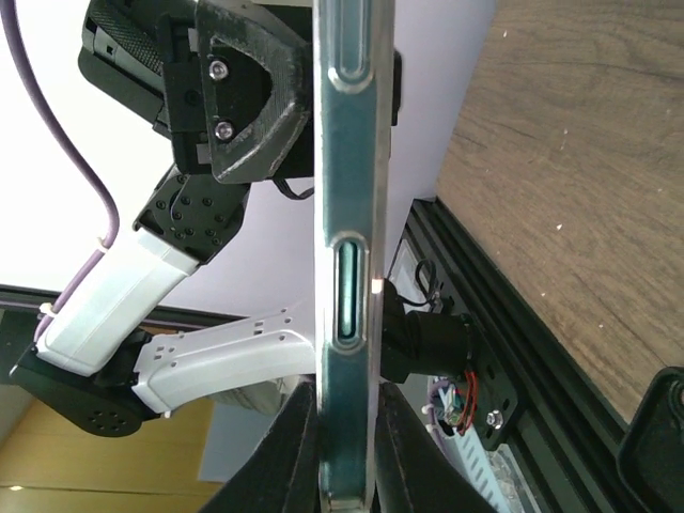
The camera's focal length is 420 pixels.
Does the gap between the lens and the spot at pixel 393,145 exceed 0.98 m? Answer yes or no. no
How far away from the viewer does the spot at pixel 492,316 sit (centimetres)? 39.7 cm
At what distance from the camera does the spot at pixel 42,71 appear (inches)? 20.7 in
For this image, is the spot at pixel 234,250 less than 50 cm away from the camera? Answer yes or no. no
